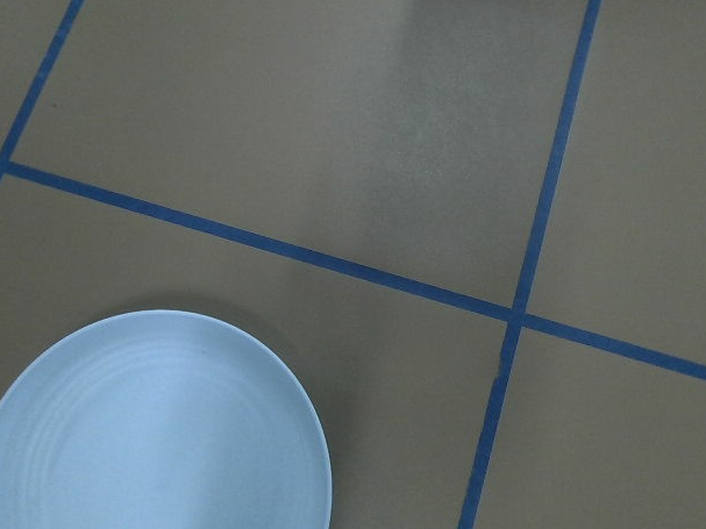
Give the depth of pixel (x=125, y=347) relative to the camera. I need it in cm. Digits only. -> 36.7
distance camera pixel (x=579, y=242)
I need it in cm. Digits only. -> 39.7
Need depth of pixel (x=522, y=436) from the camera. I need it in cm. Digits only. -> 37.2
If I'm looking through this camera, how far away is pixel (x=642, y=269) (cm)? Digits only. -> 39.4
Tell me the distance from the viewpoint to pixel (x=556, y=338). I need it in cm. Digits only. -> 38.5
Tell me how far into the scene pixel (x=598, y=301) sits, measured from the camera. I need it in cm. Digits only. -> 39.0
